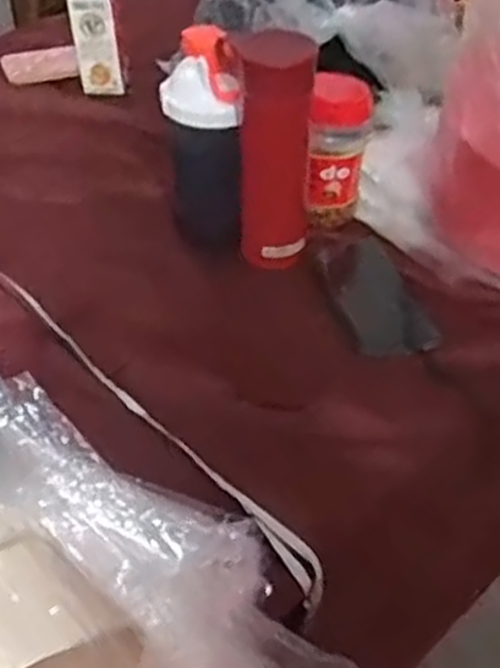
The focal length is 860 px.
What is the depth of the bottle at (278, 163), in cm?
78.6
